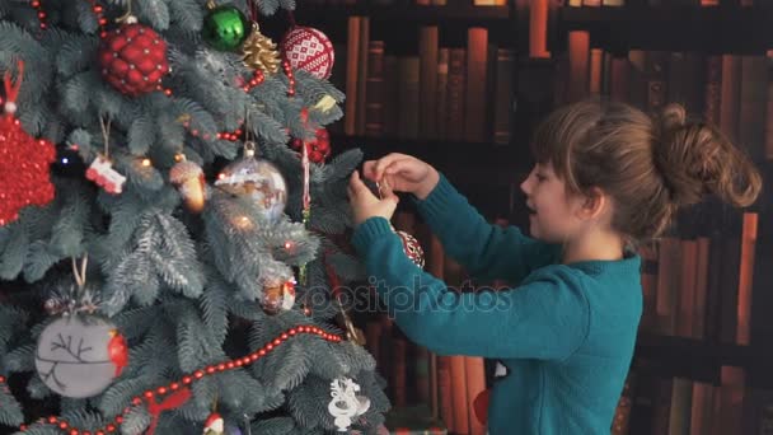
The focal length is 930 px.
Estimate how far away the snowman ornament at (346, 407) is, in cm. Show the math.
Edge pixels: (345, 376), (345, 431)
Real size ~ 8.5 cm
Apparent size = 431 - 376 = 55 px
Distance from the camera = focal length * real size / apparent size = 930 * 8.5 / 55 = 143.7 cm
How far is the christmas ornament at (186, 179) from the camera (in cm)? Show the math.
Edge pixels: (174, 157), (205, 202)
Real size ~ 7.1 cm
Apparent size = sqrt((205 - 174)**2 + (202 - 157)**2) = 55 px
Distance from the camera = focal length * real size / apparent size = 930 * 7.1 / 55 = 120.1 cm
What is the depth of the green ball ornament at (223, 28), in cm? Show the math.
Edge pixels: (203, 29), (249, 29)
Real size ~ 6.3 cm
Apparent size = 249 - 203 = 46 px
Distance from the camera = focal length * real size / apparent size = 930 * 6.3 / 46 = 127.4 cm
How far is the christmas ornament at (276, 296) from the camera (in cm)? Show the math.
Edge pixels: (261, 301), (295, 301)
Real size ~ 5.1 cm
Apparent size = 295 - 261 = 34 px
Distance from the camera = focal length * real size / apparent size = 930 * 5.1 / 34 = 139.5 cm
